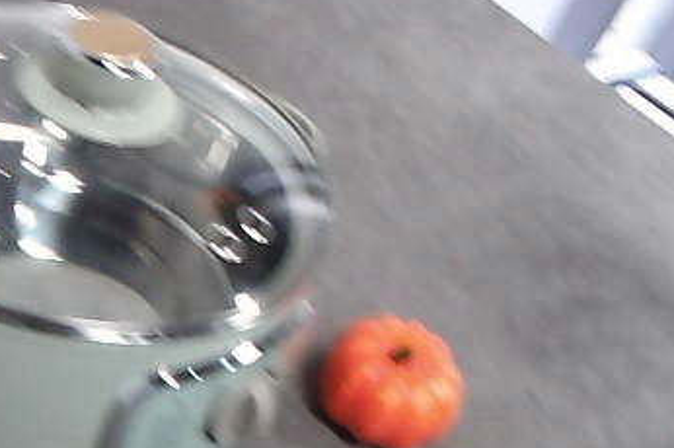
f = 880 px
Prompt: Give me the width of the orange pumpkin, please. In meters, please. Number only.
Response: 0.080

